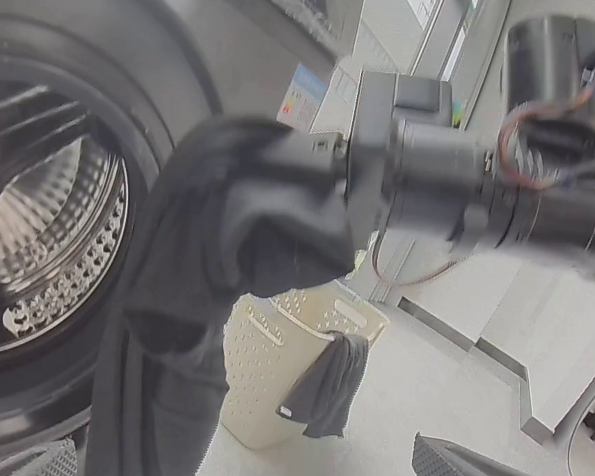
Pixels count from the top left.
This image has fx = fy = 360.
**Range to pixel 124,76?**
23.0 cm

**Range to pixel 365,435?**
99.6 cm

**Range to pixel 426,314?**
238.8 cm

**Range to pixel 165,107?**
26.7 cm

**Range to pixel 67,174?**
49.2 cm

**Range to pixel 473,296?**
222.1 cm

